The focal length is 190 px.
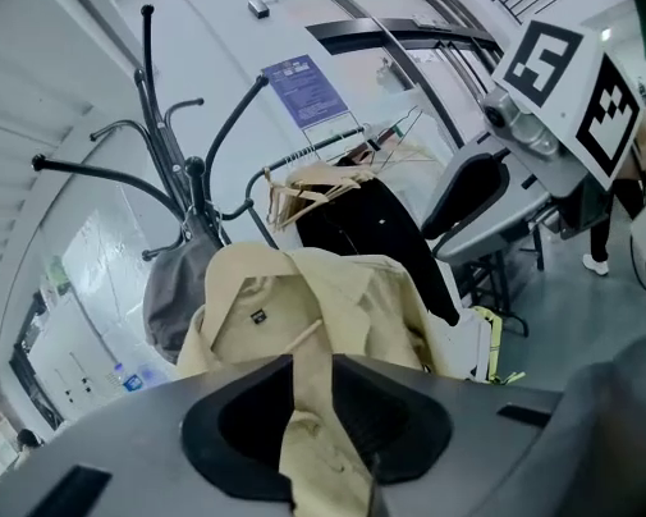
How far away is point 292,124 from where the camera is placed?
86.5 centimetres

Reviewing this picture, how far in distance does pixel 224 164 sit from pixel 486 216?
102.0 cm

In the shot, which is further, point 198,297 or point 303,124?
point 303,124

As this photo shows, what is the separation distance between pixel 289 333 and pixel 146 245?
1.610ft

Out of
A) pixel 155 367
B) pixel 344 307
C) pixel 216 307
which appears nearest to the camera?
pixel 216 307

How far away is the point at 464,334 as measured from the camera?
3.217 ft

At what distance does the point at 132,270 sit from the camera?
41.2 cm

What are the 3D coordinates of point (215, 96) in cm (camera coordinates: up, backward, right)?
(87.5, -76.4, -55.6)

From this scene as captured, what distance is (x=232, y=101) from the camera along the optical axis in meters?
0.79

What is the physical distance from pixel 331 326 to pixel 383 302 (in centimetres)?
8.9

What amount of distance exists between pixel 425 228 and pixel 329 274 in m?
0.13

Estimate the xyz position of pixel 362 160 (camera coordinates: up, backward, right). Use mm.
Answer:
(440, -813, 182)

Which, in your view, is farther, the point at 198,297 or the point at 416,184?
the point at 416,184

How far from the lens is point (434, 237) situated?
0.18 m

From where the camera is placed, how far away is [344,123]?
912 millimetres

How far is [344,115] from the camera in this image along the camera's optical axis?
90.8 cm

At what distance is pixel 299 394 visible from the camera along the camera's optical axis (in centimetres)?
25.2

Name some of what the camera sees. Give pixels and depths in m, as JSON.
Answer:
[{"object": "shirt", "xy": [280, 306], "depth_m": 0.252}]
